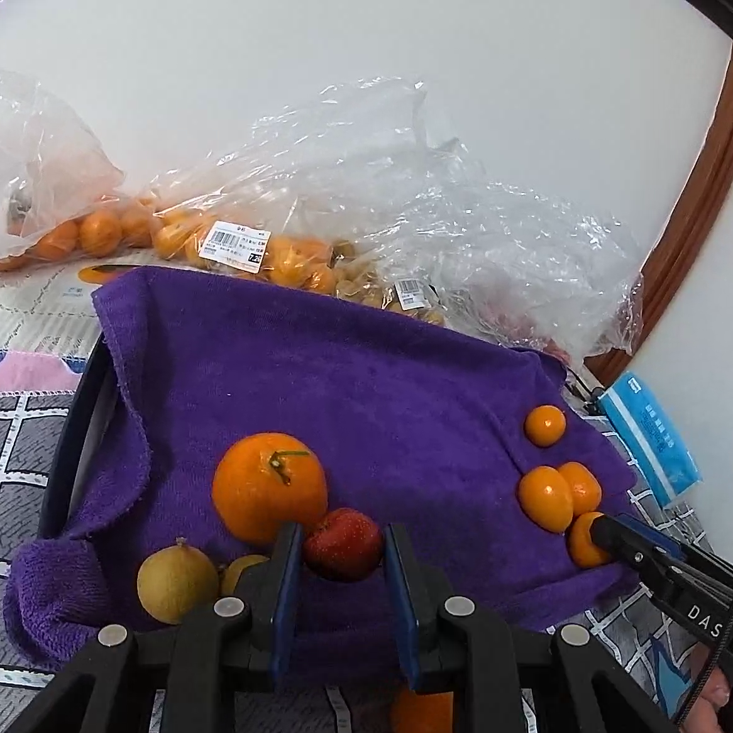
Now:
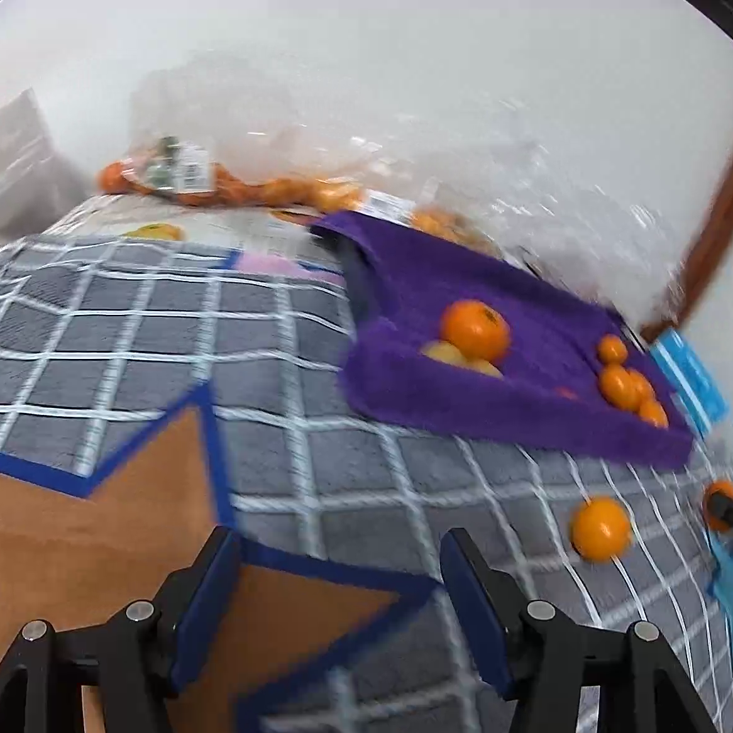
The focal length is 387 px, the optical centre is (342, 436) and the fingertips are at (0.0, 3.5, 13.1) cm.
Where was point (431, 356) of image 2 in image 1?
[143, 589]
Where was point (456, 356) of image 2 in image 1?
[197, 570]
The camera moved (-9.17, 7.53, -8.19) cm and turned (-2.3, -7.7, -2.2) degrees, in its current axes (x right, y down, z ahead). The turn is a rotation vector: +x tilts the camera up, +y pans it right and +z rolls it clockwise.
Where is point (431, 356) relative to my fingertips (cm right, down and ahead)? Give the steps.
In image 1: (143, 589)
Lens distortion: too large to triangulate
Depth ~ 18.8 cm
Right of the camera ~ 4.5 cm
Down from the camera ~ -4.0 cm
From the fingertips = (right, down, depth) - fingertips = (4.5, -4.0, 18.8) - (0.0, 3.5, 13.1) = (4.5, -7.5, 5.7) cm
Between the fingers? no
